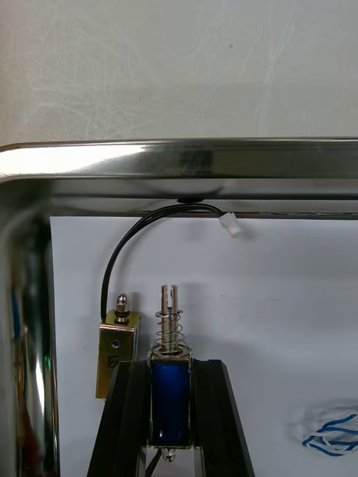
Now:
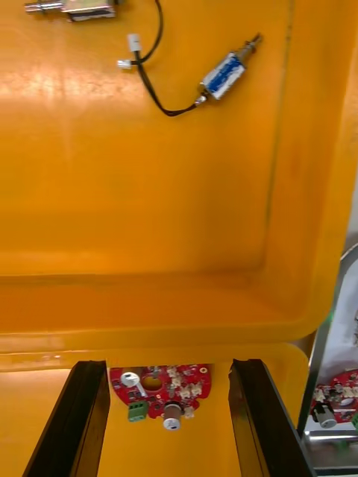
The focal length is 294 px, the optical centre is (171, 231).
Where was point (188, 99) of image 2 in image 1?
out of view
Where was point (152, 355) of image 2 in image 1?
out of view
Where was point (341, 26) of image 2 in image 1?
out of view
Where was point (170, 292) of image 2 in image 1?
out of view
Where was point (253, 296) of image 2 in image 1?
out of view
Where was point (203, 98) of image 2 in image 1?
out of view
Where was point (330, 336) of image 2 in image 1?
[63, 411]
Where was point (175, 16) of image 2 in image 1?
out of view
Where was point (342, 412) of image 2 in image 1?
out of view
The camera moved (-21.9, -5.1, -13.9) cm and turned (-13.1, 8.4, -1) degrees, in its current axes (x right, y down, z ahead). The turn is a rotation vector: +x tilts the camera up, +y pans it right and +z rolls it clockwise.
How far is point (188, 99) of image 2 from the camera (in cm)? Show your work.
Match in image 1: out of view, so can't triangulate
Depth ≈ 20.2 cm
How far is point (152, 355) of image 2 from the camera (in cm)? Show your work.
Match in image 1: out of view, so can't triangulate
Depth ≈ 18.8 cm
